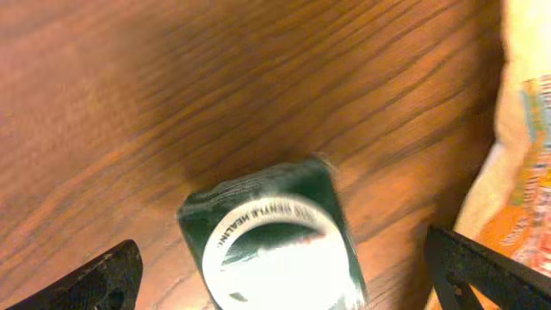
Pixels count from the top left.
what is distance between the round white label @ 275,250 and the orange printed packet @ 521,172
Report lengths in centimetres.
About 12.4cm apart.

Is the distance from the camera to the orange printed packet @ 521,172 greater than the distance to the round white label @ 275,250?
yes

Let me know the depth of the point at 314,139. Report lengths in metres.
The camera is 0.145m from the point at 314,139.

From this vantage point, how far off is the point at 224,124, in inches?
Maybe 5.6in.

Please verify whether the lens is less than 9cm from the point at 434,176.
no

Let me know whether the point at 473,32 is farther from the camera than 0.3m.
no

